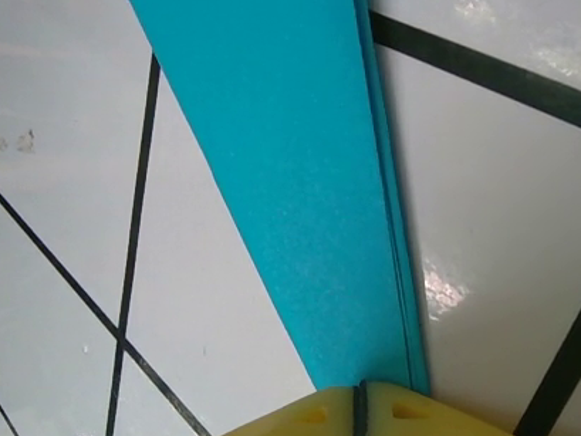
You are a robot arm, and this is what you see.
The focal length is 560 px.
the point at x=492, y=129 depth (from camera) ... 7.1 cm
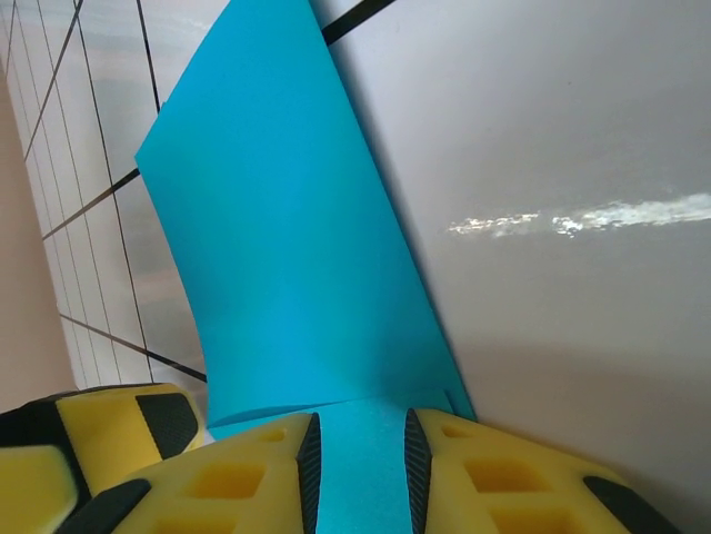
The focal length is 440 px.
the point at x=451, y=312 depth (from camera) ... 8.5 cm
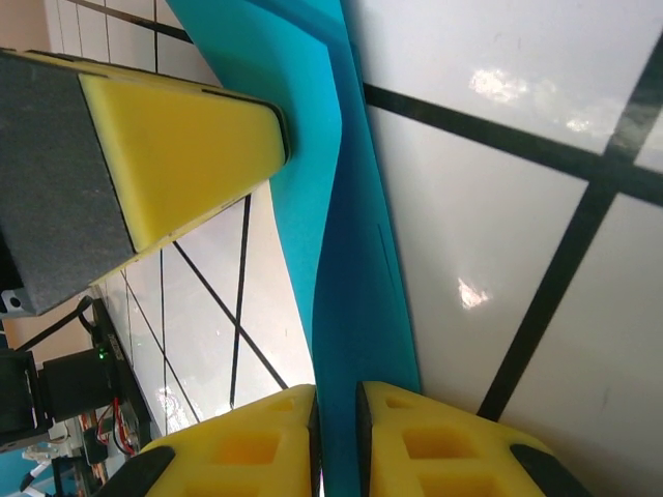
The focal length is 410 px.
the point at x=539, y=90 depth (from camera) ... 6.1 cm
